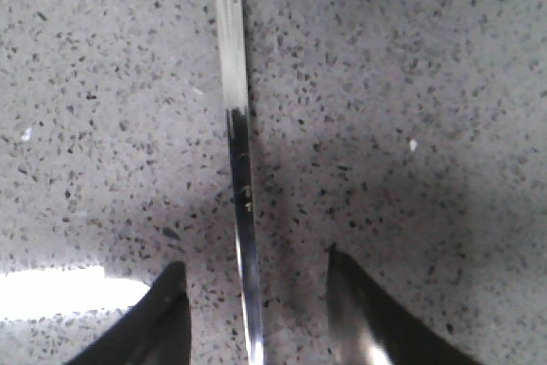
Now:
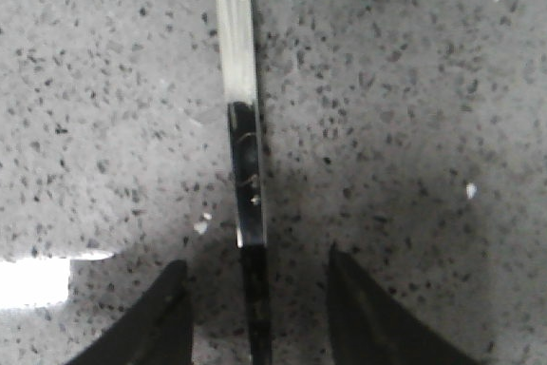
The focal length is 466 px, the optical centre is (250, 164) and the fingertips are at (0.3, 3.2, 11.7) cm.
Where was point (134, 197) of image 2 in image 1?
[148, 150]
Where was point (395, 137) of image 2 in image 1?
[353, 103]
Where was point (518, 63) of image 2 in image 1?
[447, 45]
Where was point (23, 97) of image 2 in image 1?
[61, 70]
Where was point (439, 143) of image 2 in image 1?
[387, 107]
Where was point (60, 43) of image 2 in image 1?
[91, 28]
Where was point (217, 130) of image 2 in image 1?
[214, 97]
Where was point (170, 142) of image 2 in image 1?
[177, 106]
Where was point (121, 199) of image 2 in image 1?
[137, 151]
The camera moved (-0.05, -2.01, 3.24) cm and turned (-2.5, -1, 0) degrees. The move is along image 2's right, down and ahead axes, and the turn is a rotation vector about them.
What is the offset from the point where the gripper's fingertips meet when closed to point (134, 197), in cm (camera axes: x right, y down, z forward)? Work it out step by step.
Same point in image 1: (148, 150)
Lens distortion: small
With the camera's turn undone = (148, 150) rotated by (2.5, 1, 0) degrees = (156, 130)
Shift in y = 130 − 197 = -67 px
Pixels from centre = 130 − 164 = -34 px
Depth = (focal length × move down − pixels from centre × move ahead) / shift = (466 × (-2.01) − (-34) × 3.24) / (-67) = (-936.66 − (-110.16)) / (-67) = -826.5 / (-67) = 12.3 cm
Right of the camera = (x − centre x) × depth / focal length = (134 − 250) × 12.3 / 466 = -3.1 cm
Down from the camera = (y − centre y) × depth / focal length = (197 − 164) × 12.3 / 466 = 0.9 cm
Offset = (right, down, depth) − fingertips = (-3.1, 0.9, 12.3) − (0.3, 3.2, 11.7) = (-3.4, -2.3, 0.6) cm
Between the fingers? no
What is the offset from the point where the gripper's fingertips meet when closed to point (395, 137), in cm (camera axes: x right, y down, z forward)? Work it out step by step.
Same point in image 1: (353, 103)
Lens distortion: small
With the camera's turn undone = (353, 103) rotated by (2.5, 1, 0) degrees = (362, 82)
Shift in y = 82 − 137 = -55 px
Pixels from centre = 82 − 164 = -82 px
Depth = (focal length × move down − pixels from centre × move ahead) / shift = (466 × (-2.01) − (-82) × 3.24) / (-55) = (-936.66 − (-265.68)) / (-55) = -670.98 / (-55) = 12.2 cm
Right of the camera = (x − centre x) × depth / focal length = (395 − 250) × 12.2 / 466 = 3.8 cm
Down from the camera = (y − centre y) × depth / focal length = (137 − 164) × 12.2 / 466 = -0.7 cm
Offset = (right, down, depth) − fingertips = (3.8, -0.7, 12.2) − (0.3, 3.2, 11.7) = (3.5, -3.9, 0.5) cm
Between the fingers? no
